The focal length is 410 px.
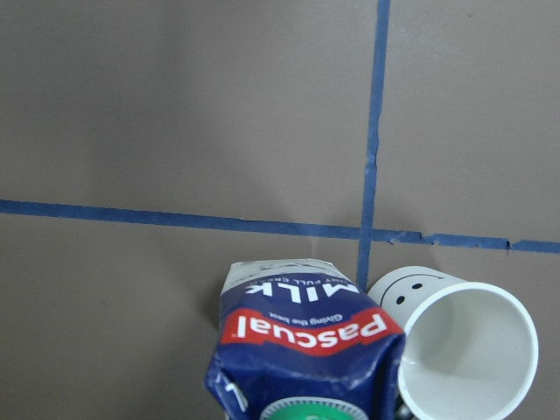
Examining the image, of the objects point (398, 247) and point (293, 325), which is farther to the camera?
point (398, 247)

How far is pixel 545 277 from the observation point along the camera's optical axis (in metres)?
0.35

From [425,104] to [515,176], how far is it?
10.0 cm

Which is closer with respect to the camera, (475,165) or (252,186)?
(252,186)

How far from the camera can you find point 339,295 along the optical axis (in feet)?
0.66

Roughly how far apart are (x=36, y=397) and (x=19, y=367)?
1.01 inches

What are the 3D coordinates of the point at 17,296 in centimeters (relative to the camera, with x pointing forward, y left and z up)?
(29.8, 19.4, -6.2)

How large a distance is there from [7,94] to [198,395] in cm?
26.4

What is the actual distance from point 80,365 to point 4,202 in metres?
0.13

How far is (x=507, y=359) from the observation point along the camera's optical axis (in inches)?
10.87

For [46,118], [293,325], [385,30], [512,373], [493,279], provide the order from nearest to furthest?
[293,325] → [512,373] → [46,118] → [385,30] → [493,279]

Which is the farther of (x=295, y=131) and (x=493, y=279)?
(x=493, y=279)

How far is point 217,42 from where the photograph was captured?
1.011 ft

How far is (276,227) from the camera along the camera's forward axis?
12.61 inches

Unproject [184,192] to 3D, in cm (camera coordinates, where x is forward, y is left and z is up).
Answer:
(31.0, 7.3, 1.5)

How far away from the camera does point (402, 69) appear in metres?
0.33

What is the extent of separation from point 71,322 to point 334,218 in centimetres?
21.5

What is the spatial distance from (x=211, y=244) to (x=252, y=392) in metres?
0.17

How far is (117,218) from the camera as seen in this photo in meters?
0.30

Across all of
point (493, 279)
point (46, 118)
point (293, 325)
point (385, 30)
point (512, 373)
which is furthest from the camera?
point (493, 279)

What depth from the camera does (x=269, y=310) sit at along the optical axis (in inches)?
7.37

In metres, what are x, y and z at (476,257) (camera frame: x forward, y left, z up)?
(0.343, -0.165, -0.038)

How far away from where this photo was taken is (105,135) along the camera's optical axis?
301 millimetres
